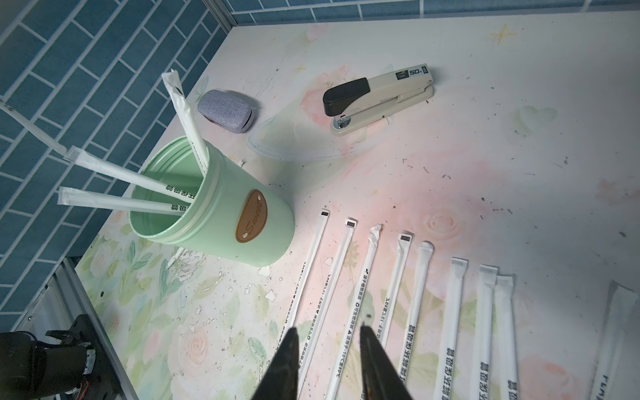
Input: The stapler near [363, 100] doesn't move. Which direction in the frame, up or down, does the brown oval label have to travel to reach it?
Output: up
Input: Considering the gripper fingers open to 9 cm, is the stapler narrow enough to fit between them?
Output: yes
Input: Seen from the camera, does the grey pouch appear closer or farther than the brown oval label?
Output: farther
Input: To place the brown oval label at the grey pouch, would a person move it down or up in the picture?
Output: up
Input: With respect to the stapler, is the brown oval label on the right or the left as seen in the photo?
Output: left
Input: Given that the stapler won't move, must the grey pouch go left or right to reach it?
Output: right
